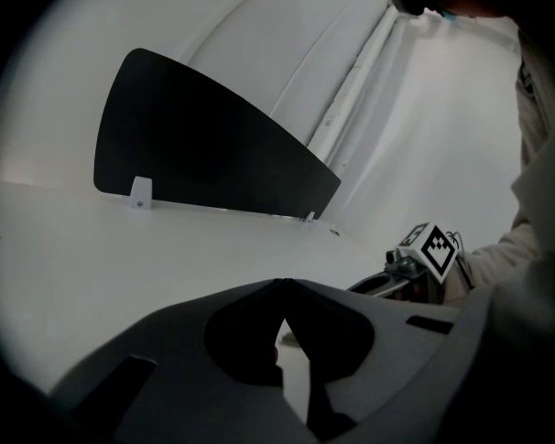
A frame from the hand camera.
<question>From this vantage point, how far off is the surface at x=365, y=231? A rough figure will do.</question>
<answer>32 inches</answer>
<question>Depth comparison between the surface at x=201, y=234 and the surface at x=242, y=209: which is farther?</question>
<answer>The surface at x=242, y=209</answer>
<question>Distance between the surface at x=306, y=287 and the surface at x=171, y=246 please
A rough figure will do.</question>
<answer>9 inches</answer>
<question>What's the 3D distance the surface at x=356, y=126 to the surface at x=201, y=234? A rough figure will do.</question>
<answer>33 inches</answer>
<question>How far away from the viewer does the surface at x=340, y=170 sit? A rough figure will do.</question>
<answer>26 inches</answer>
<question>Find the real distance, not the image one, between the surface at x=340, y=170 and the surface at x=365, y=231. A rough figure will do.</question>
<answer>18 inches</answer>
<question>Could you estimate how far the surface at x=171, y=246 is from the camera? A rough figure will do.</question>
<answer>8 inches</answer>
